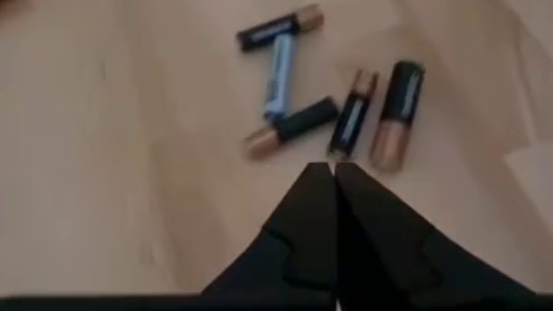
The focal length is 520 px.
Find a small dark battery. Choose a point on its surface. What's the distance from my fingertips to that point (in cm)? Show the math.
Where the fingertips would meet: pixel (328, 187), depth ~ 11.0 cm
Small dark battery: pixel (300, 21), depth ~ 25.2 cm
Ahead = object depth - fingertip depth = 25.2 - 11.0 = 14.2 cm
Right of the fingertips ~ -0.1 cm
Down from the fingertips ~ -5.6 cm
Total distance = sqrt(ahead**2 + right**2 + down**2) = sqrt(14.2**2 + (-0.1)**2 + (-5.6)**2) = 15.3 cm
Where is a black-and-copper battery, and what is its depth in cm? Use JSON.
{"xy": [389, 150], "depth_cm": 20.6}
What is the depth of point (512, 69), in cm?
23.4
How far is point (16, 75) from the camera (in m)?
0.255
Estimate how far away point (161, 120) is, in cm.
23.5
